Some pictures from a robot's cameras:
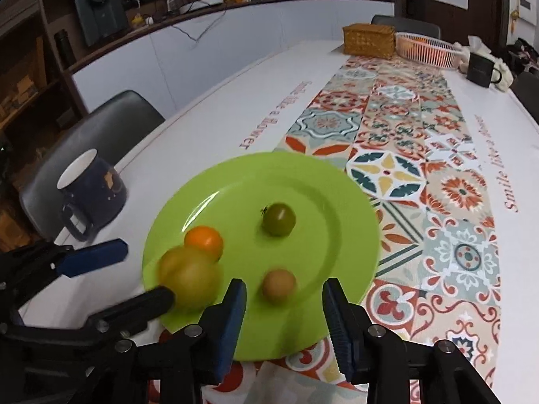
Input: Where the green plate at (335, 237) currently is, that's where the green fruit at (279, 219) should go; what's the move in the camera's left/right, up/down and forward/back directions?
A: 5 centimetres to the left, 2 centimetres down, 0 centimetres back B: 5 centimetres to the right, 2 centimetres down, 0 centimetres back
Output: B
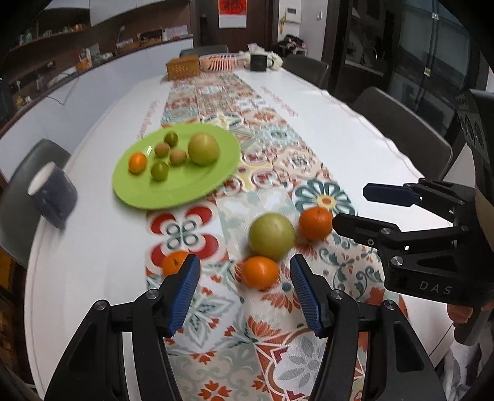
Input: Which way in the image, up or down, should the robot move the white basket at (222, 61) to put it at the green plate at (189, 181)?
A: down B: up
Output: A
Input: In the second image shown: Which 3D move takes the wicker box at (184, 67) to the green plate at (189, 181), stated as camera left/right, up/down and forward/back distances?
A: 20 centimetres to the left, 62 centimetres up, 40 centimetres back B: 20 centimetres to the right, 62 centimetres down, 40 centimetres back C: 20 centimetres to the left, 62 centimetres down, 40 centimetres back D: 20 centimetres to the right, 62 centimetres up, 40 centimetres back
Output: B
